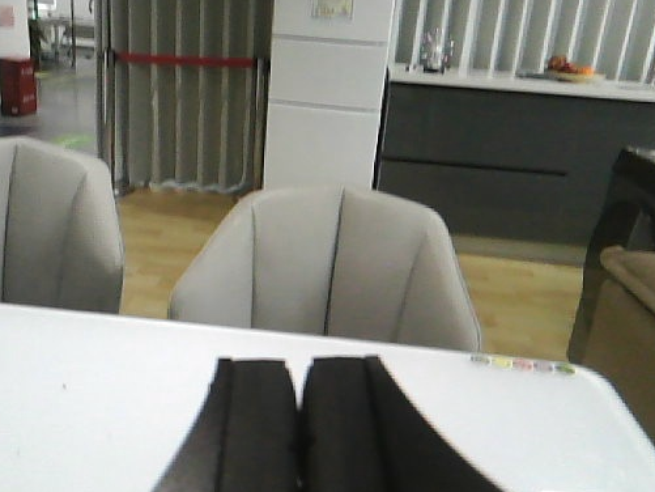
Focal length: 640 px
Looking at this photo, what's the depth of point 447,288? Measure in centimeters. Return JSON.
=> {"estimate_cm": 98.6}
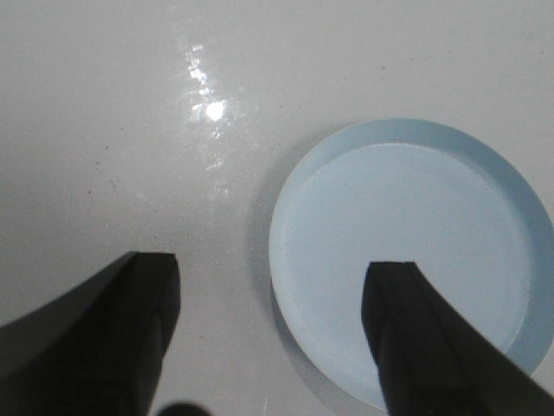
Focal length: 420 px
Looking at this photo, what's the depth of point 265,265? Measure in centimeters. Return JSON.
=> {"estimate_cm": 27.1}
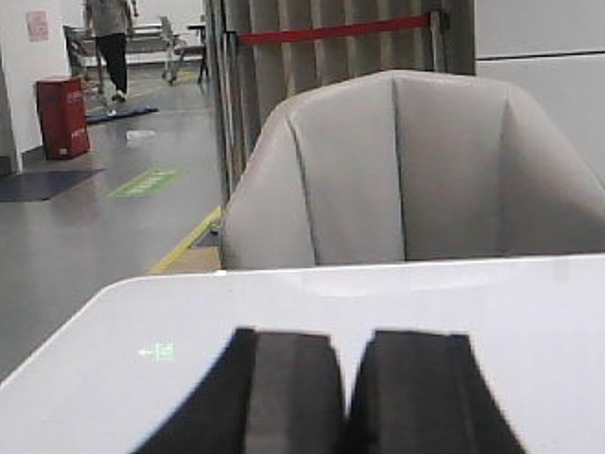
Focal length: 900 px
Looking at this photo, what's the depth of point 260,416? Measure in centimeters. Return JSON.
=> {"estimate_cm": 9.5}
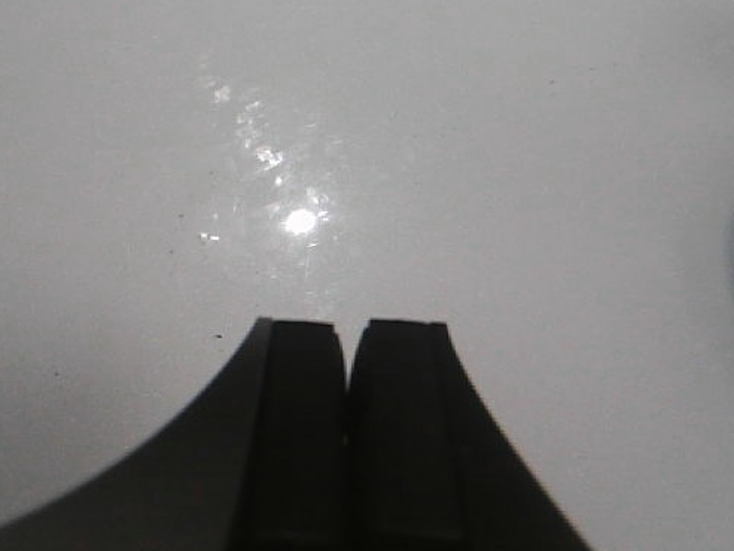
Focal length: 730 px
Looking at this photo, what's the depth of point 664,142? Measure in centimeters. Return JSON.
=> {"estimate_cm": 39.3}
